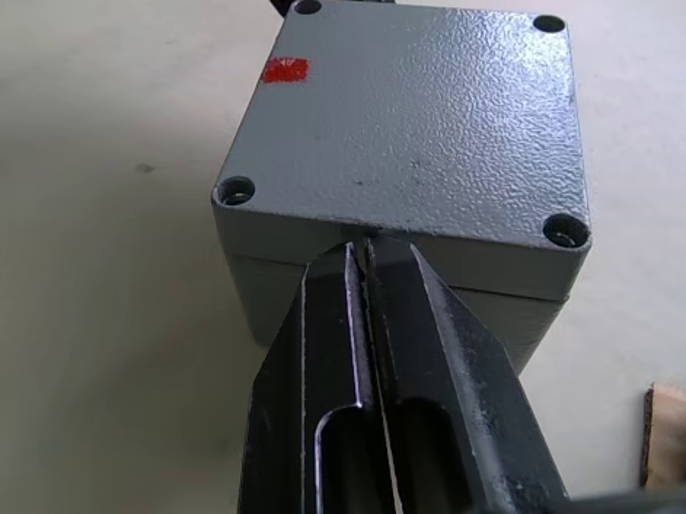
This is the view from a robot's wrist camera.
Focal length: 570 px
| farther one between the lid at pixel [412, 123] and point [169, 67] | Point [169, 67]. |
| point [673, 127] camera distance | 204 millimetres. |
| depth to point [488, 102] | 115 millimetres. |
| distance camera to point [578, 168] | 103 millimetres. |
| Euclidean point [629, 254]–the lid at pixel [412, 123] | 95 millimetres. |
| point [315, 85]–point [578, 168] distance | 54 millimetres. |
